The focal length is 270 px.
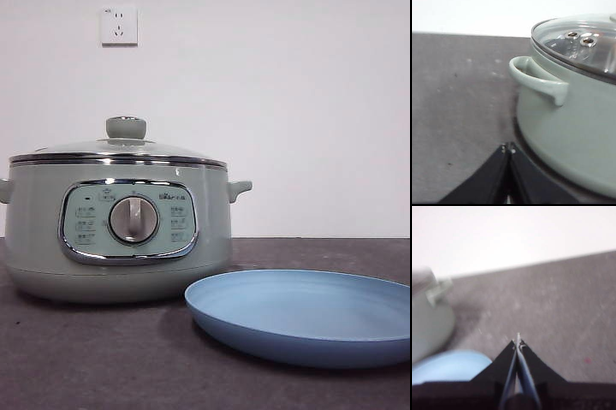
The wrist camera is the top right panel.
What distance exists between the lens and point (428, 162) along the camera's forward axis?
0.999ft

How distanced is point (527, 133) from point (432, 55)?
0.360 metres

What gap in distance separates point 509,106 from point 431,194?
0.653 feet

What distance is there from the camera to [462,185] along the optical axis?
9.0 centimetres

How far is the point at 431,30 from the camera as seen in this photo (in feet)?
2.448

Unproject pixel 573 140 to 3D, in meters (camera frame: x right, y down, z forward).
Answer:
(0.057, 0.037, 0.260)

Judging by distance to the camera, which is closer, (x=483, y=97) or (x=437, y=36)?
(x=483, y=97)

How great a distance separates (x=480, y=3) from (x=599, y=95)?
593 millimetres

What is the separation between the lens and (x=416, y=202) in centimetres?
25.6

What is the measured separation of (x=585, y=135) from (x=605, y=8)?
2.168ft

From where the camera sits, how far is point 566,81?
9.61 inches

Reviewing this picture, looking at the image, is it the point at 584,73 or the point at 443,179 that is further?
the point at 443,179

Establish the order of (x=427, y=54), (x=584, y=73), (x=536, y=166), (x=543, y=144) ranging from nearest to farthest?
1. (x=584, y=73)
2. (x=543, y=144)
3. (x=536, y=166)
4. (x=427, y=54)

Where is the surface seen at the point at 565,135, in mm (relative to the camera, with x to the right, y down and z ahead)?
(50, 33, 265)

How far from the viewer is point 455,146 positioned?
334 millimetres

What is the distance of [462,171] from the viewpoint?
11.82 inches

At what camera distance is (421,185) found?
27.6cm

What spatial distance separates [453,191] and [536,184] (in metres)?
0.027

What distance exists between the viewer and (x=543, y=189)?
8.7 cm

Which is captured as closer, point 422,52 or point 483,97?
point 483,97

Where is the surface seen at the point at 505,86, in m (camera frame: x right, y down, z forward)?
(-0.015, -0.028, 0.492)

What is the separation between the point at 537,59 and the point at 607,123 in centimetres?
9.4

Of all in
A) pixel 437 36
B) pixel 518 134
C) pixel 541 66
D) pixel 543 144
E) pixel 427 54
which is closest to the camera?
pixel 541 66
